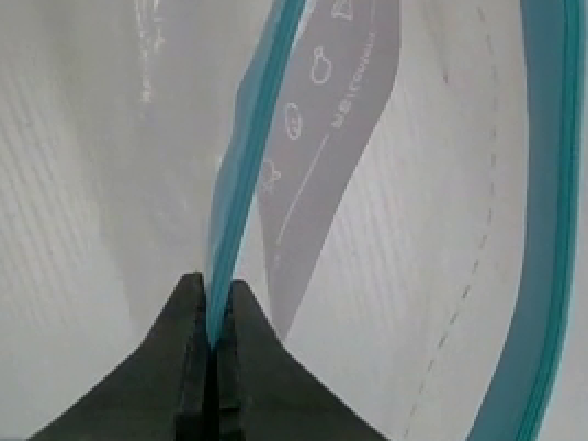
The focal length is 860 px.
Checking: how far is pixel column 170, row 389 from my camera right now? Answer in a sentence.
In camera coordinates, pixel column 170, row 389 has a depth of 93 millimeters.
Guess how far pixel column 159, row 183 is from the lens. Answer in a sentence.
The camera's distance to pixel column 159, row 183 comes out to 322 millimeters.
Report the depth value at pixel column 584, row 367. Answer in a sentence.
The camera is separated from pixel column 584, row 367 by 363 millimeters.
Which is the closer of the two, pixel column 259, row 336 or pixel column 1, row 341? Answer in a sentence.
Of pixel column 259, row 336 and pixel column 1, row 341, the camera is closer to pixel column 259, row 336.
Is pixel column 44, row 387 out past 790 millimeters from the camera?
No
